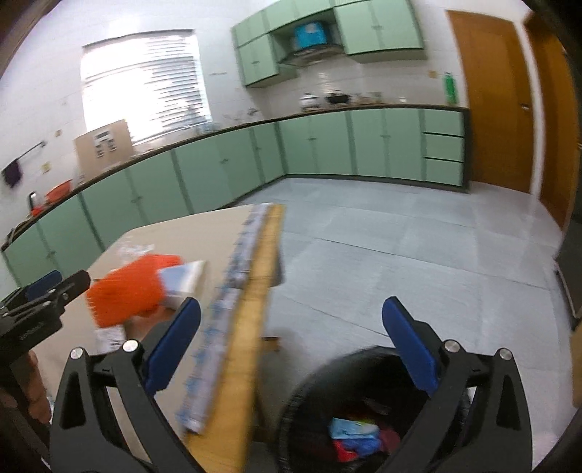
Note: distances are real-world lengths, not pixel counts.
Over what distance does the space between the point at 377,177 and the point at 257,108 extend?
1.947 m

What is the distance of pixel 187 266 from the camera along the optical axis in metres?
0.278

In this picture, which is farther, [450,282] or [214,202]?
[214,202]

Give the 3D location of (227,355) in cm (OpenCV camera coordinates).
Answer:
(-6.9, 12.5, 20.7)

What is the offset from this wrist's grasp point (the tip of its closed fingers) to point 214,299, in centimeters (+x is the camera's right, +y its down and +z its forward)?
(-10.3, 4.4, 14.4)

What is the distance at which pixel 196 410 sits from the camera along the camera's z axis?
0.465 feet

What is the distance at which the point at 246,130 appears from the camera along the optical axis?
83.54 inches

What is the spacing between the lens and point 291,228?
152.3cm

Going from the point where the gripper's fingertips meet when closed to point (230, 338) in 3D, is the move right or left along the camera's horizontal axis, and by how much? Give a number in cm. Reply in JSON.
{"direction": "left", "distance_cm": 7.1}

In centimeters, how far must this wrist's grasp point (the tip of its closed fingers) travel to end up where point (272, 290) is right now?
91.9

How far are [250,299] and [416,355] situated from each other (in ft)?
0.789

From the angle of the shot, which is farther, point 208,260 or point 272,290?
point 272,290

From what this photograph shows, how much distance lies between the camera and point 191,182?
5.868 feet

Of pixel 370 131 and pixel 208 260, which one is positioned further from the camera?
pixel 370 131

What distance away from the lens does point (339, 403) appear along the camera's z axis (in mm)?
385

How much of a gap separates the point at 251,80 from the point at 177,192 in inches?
73.33

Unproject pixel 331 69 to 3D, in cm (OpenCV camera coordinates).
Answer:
(48.1, -204.7, 210.6)

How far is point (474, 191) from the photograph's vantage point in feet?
5.046

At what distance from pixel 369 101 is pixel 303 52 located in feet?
3.040

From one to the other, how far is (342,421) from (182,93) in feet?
9.550

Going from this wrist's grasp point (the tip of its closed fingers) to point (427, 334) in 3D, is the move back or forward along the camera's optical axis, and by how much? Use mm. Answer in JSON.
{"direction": "back", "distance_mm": 58}

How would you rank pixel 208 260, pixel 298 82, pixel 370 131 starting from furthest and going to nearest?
1. pixel 298 82
2. pixel 370 131
3. pixel 208 260

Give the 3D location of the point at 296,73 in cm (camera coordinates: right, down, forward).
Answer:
(5.2, -215.1, 234.2)

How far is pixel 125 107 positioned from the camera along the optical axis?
146.3 centimetres

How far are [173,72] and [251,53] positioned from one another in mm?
1044

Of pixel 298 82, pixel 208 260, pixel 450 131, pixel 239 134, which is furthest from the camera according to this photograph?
pixel 298 82

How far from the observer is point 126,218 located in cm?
138.9
